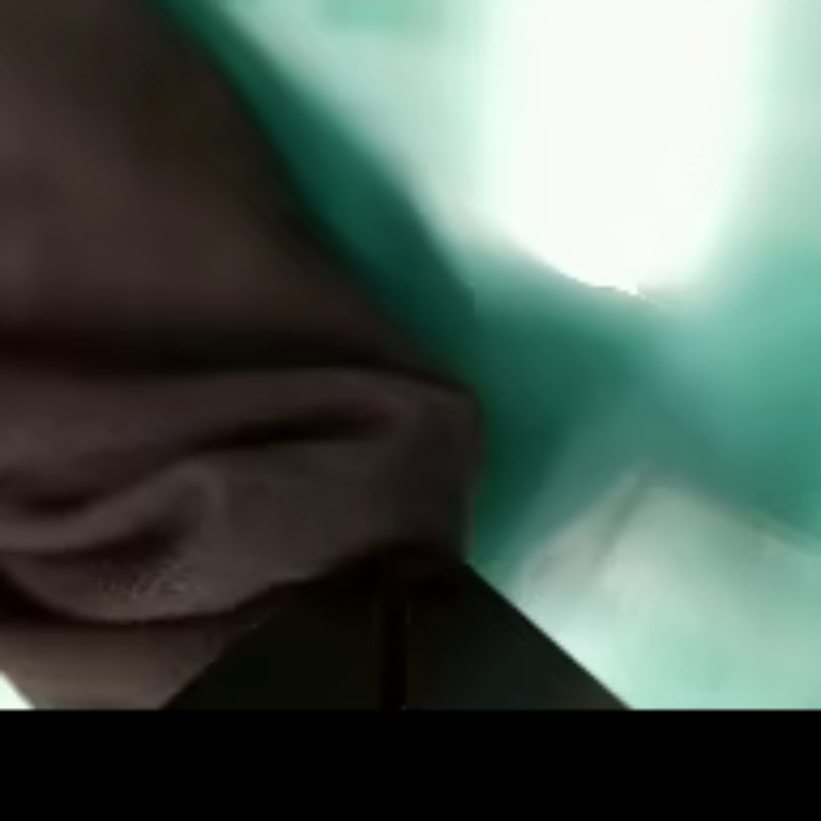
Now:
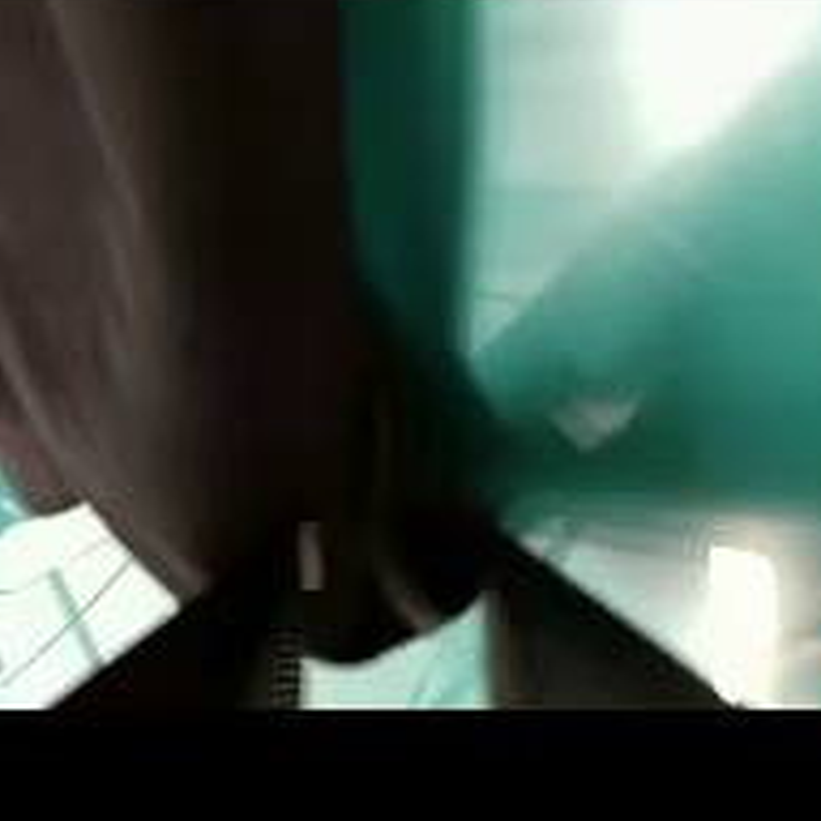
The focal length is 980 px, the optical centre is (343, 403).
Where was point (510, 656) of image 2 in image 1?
on the gripper
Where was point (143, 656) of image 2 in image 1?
on the gripper
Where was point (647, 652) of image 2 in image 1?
on the gripper
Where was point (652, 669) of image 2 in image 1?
on the gripper
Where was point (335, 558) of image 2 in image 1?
moved
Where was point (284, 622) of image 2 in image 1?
on the gripper
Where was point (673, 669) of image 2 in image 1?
on the gripper
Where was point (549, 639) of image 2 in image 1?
on the gripper
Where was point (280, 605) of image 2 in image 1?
on the gripper
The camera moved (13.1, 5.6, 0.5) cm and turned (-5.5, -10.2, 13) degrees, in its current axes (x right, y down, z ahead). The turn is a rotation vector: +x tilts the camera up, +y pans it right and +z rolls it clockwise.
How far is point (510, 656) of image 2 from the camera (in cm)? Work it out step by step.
Match in image 1: it moves with the camera, so can't triangulate
Estimated depth ≈ 14.8 cm
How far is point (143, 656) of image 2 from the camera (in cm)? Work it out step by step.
Match in image 1: it moves with the camera, so can't triangulate
Estimated depth ≈ 11.2 cm
